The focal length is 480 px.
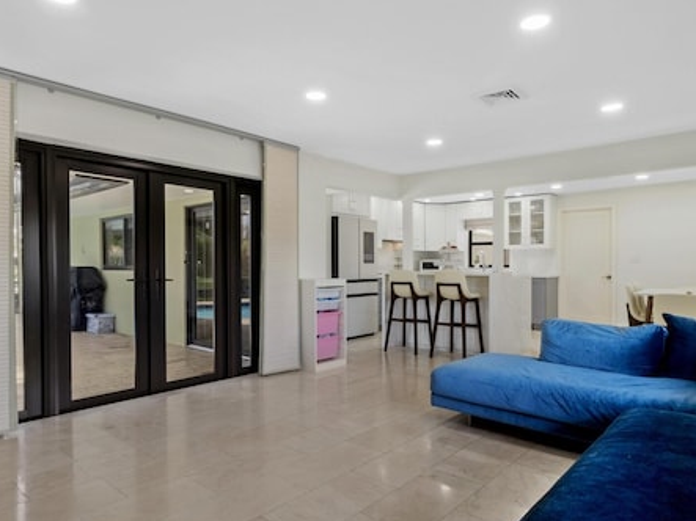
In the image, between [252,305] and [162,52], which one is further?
[252,305]

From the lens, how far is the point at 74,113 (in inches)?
149

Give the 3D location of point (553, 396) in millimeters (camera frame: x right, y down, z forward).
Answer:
(1285, 851, 2995)

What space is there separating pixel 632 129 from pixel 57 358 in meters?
5.53

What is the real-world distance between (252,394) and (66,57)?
2.97 metres

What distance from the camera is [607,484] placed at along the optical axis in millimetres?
1553

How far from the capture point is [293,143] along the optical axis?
5.35 metres

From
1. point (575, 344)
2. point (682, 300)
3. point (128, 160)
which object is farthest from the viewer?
point (682, 300)

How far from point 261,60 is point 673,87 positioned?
304 centimetres

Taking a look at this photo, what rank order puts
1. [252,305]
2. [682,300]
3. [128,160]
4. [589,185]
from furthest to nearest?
[589,185]
[682,300]
[252,305]
[128,160]

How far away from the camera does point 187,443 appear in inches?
125

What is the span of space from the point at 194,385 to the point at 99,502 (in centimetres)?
234

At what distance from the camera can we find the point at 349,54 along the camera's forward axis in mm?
3161

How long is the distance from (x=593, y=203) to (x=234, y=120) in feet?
20.6

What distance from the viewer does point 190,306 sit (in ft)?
15.8

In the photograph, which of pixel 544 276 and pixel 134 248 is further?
pixel 544 276

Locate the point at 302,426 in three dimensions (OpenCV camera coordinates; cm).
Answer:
(-34, 123, 352)

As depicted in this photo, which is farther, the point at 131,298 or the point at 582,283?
the point at 582,283

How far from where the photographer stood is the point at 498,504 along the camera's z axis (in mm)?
2349

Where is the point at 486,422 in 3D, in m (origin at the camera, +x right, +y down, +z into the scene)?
(1.02, 1.21, 3.54)

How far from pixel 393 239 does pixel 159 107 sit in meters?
5.11

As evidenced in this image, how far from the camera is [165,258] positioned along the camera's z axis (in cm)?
450

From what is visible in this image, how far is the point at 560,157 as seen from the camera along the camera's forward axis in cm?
566
